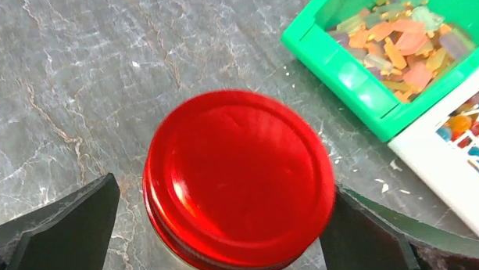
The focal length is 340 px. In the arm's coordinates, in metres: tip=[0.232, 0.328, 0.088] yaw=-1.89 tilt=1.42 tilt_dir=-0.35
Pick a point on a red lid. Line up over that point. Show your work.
Red lid: at (239, 180)
Going straight down, the gripper lands at: (214, 180)
Error right in the picture ≈ -0.001 m
Error up in the picture ≈ -0.017 m
Picture right, in the arm's axes = (cos(yaw), sin(yaw)) = (cos(-1.89), sin(-1.89)) = (-0.314, -0.949)
Picture up, in the arm's axes = (-sin(yaw), cos(yaw)) = (0.949, -0.314)
Move = error right * picture right + error up * picture up = -0.001 * (-0.314, -0.949) + (-0.017) * (0.949, -0.314) = (-0.016, 0.006) m
New position = tip + move = (0.232, 0.328) + (-0.016, 0.006) = (0.216, 0.334) m
Length of the move = sqrt((-0.016)^2 + 0.006^2) = 0.017 m
Lined up already (within 0.02 m)? 0.017 < 0.02, so yes
